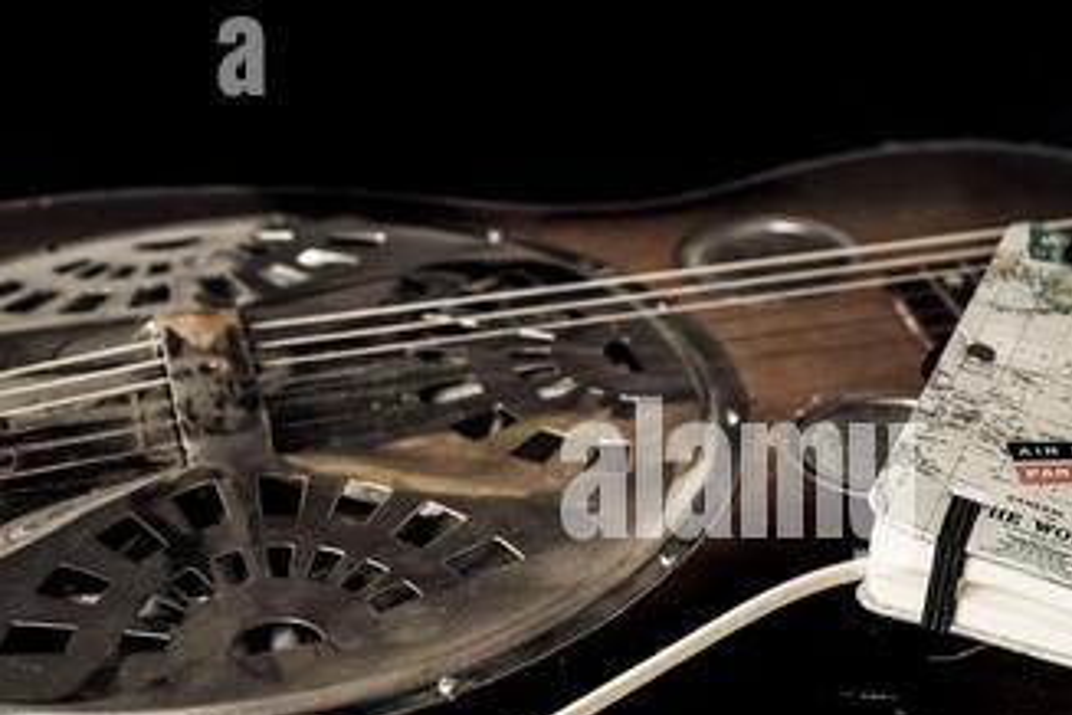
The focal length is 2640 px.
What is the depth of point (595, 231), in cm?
82.3
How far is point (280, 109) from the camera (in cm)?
87.8
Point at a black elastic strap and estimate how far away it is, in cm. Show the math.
Pixel: (949, 565)
Endpoints: (932, 628), (962, 496)
Size in the image = √((962 − 932)² + (628 − 496)²) = 135 px
Actual size ≈ 3.3 cm
Distance = focal length × actual size ÷ size in the image = 2640 × 3.3 ÷ 135 = 64.5 cm
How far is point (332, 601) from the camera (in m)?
0.66
